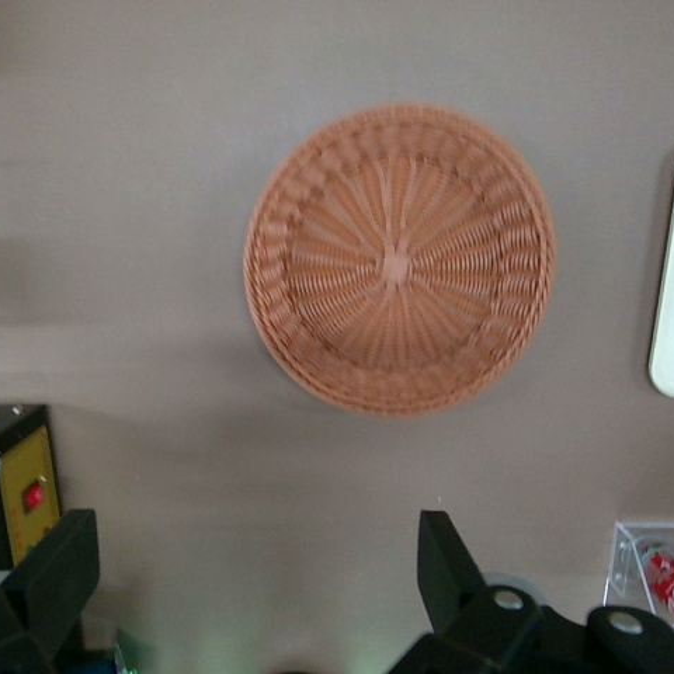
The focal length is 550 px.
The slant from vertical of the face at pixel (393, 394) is 34 degrees.
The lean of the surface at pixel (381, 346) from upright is 84 degrees.
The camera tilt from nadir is 11 degrees.
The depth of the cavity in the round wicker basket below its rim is 50 millimetres.
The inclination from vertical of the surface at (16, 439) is 1 degree.
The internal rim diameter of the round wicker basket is 274 millimetres.
